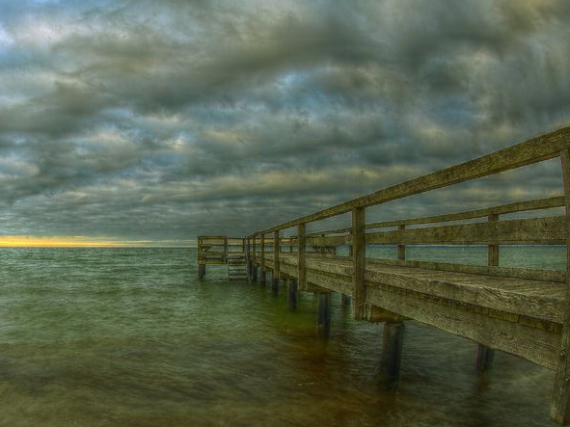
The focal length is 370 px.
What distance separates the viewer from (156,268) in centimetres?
4549

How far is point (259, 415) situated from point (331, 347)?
4.54 metres

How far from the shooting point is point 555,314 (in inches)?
99.3

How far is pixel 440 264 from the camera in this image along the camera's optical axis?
611 cm

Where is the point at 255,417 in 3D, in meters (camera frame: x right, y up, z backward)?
(-0.43, -2.79, -4.65)

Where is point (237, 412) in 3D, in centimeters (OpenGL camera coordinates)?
(-69, -281, -480)

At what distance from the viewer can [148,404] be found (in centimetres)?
490

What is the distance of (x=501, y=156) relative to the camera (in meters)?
2.95

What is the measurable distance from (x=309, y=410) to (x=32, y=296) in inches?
735

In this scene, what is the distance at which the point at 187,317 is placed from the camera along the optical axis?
12.3 meters

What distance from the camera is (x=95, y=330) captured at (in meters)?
9.92

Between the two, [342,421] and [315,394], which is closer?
[342,421]

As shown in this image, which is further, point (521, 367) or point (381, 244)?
point (521, 367)

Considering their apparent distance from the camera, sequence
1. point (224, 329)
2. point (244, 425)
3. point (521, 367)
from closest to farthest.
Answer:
point (244, 425) → point (521, 367) → point (224, 329)

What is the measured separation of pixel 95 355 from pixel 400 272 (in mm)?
6579

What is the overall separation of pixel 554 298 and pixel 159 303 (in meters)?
15.9

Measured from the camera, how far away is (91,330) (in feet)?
32.4

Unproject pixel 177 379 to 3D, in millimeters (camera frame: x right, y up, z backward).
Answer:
(-1952, -3008, -6085)

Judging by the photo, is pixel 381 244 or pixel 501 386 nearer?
pixel 381 244

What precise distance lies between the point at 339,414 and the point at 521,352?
111 inches

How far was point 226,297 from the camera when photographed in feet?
59.1

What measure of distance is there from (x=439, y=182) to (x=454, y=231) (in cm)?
49

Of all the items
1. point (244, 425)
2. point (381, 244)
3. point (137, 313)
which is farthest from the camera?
point (137, 313)
